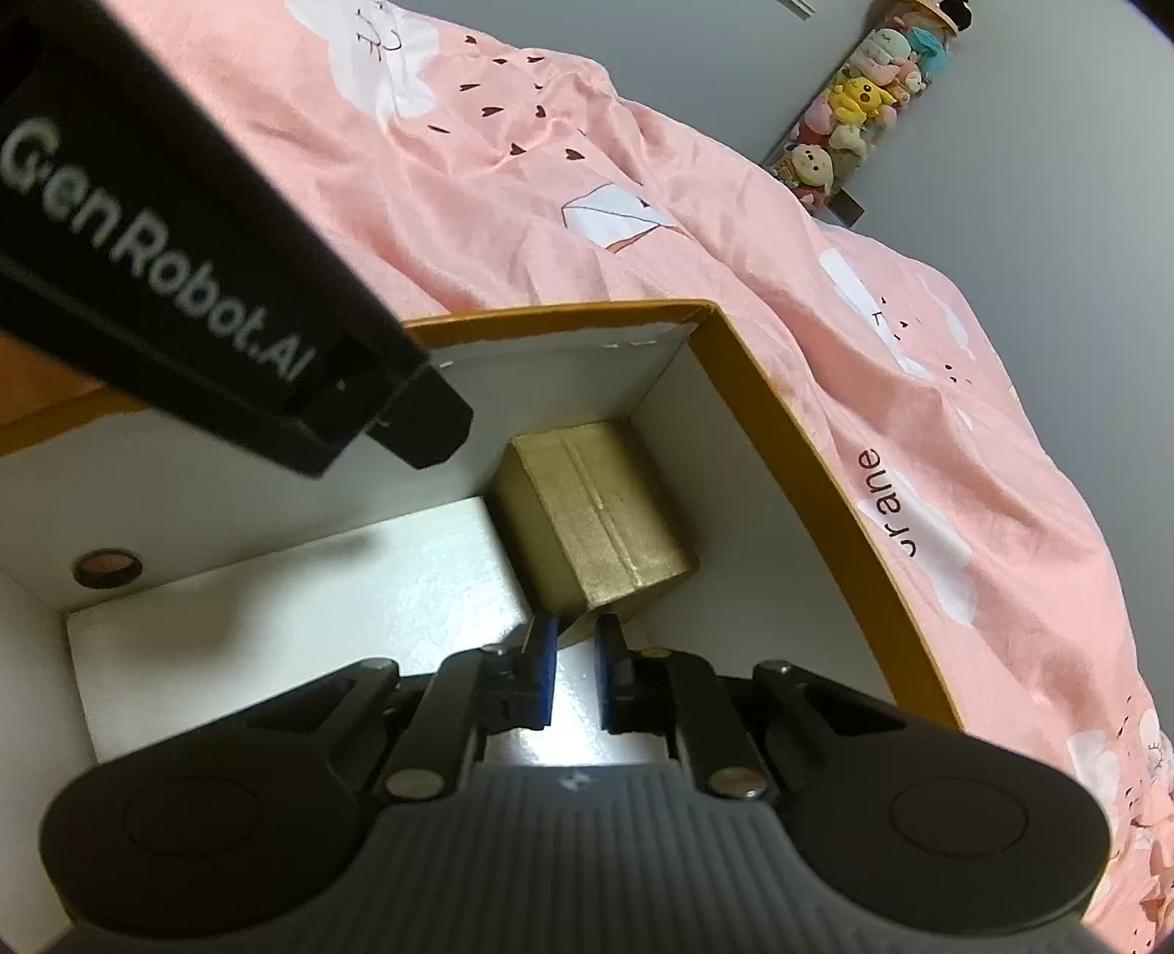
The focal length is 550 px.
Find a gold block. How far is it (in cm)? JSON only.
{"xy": [602, 522], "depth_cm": 17.0}
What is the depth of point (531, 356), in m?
0.135
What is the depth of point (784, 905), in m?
0.037
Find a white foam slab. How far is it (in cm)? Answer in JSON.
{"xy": [316, 595], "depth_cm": 15.6}
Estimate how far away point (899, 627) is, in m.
0.118
